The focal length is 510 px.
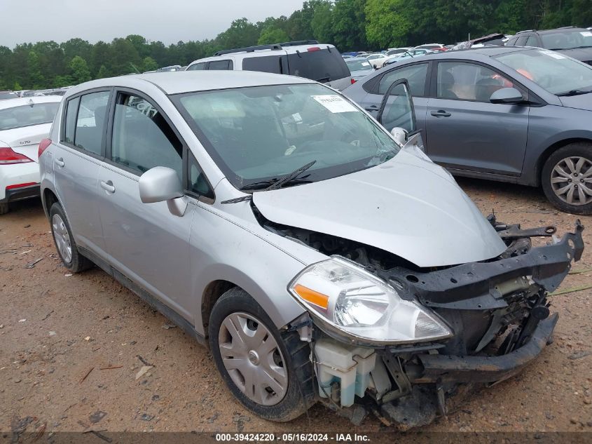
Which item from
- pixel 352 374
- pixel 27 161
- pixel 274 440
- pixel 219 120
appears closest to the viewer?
pixel 352 374

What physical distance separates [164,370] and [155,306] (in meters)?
0.44

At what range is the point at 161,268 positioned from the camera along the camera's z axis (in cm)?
320

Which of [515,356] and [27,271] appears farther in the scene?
[27,271]

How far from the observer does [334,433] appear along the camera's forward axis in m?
2.61

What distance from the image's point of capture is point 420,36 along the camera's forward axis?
69188mm

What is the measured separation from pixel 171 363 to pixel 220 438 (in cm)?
84

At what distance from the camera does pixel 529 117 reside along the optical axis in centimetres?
524

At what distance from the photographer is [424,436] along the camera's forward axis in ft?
8.30

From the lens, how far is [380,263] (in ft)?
8.11

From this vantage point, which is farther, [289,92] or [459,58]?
[459,58]

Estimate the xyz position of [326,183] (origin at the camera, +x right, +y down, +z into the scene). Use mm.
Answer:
(167, -213, 2842)

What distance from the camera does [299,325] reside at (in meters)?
2.25

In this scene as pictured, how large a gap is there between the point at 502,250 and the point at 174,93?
213cm

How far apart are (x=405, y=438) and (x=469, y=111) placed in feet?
13.7

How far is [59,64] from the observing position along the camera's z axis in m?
70.3

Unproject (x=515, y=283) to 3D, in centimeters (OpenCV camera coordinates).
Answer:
(104, 29, 243)

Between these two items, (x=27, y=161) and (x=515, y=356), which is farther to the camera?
(x=27, y=161)

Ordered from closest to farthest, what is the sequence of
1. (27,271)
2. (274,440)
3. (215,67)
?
1. (274,440)
2. (27,271)
3. (215,67)

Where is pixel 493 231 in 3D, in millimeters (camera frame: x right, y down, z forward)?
(1063, 53, 2764)

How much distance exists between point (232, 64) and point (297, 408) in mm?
8076

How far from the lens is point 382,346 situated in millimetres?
2068

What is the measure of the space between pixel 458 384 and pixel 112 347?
2.42m
